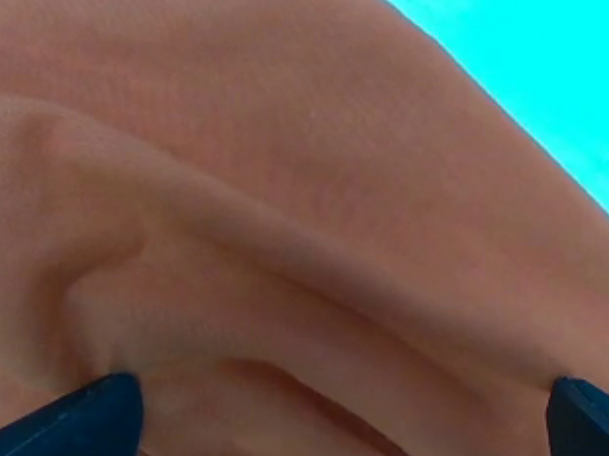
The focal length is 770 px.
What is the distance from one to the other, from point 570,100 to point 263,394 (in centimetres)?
8.3

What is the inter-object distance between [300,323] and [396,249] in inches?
0.90

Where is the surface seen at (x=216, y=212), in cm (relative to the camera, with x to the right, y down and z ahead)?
(-1.5, -0.3, 13.9)

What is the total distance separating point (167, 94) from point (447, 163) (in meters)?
0.051

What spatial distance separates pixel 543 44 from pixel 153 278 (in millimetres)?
86

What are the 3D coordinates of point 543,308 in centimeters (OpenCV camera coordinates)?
(4.6, 1.5, 14.4)

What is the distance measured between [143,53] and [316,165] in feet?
0.115

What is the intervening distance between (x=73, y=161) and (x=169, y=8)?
0.101 ft

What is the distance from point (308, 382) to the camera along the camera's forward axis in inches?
5.74

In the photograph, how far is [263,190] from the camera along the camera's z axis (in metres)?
0.139

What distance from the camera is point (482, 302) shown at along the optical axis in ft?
0.465

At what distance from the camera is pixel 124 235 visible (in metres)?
0.141

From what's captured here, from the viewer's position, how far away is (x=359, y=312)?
14.3cm

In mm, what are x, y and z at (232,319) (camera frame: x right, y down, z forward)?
(-13, 17, 142)

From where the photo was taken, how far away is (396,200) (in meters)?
0.140

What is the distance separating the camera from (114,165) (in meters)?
0.137

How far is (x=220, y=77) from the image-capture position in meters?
0.137

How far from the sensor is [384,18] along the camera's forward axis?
13.9 centimetres
